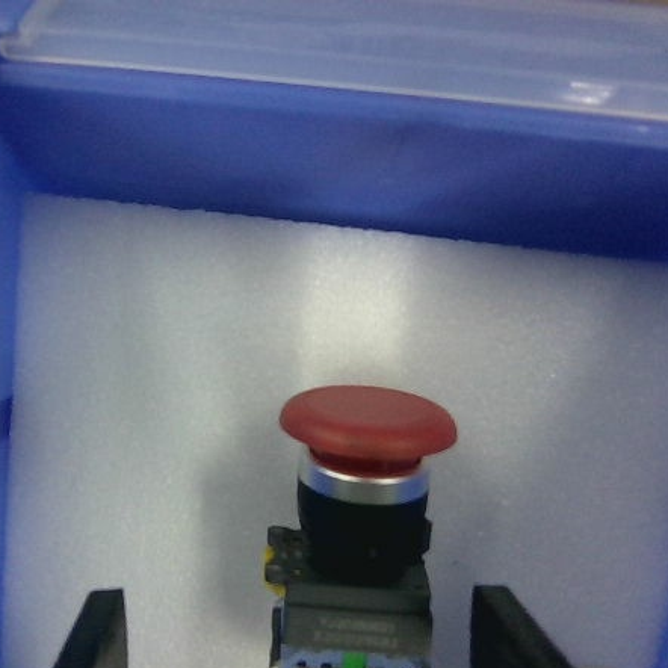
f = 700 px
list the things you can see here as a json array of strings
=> ["red mushroom-head push button switch", "blue bin", "white foam-like liner", "clear plastic strip", "dark gripper fingers"]
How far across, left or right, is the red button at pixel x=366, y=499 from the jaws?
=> 1.4 cm to the right.
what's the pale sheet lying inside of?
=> the pale sheet is lying inside a blue bin.
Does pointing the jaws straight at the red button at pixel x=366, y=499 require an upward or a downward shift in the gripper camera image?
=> Up.
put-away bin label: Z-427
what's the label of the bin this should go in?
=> Z-427
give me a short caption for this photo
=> push button switch in a bin
